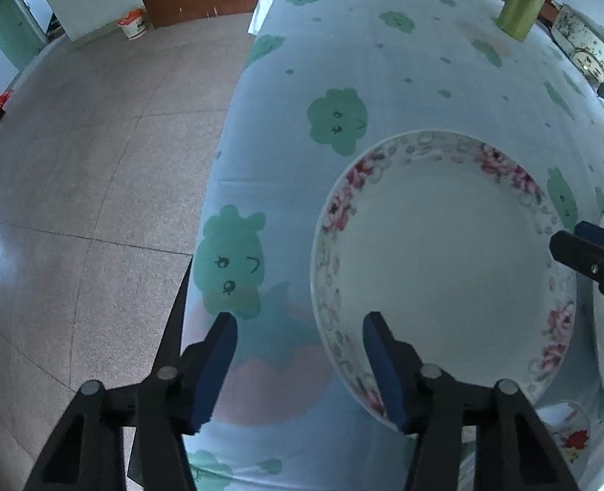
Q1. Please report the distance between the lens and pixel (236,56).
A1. 139.7 cm

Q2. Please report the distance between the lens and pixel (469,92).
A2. 19.5 cm

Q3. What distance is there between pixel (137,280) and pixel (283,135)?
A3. 108.6 cm

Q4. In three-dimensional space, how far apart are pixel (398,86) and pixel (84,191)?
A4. 159.8 cm

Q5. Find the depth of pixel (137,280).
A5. 100.4 cm

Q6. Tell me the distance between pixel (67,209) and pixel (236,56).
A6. 135.7 cm

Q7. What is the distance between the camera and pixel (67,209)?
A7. 112.6 cm

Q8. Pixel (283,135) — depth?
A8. 18.0 cm

